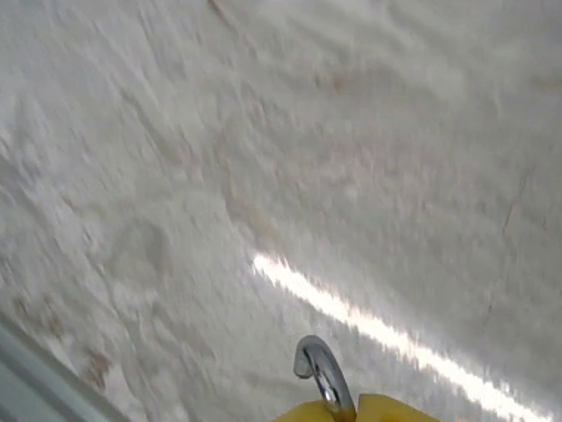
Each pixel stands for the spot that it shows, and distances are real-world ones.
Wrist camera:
Straight-line distance, point column 55, row 388 to point column 67, row 388: 0.3 inches.
Straight-line distance, point column 387, row 282 to point column 114, row 394: 5.7 inches.
Straight-line distance, point column 80, row 71 to point column 506, row 400: 8.7 inches.
From the lens, point column 25, row 263 is about 11.6 inches away.
Seen from the camera, point column 506, row 400 lies at a depth of 6.8 inches.
Seen from the camera, point column 55, row 388 lies at a depth of 11.3 inches.
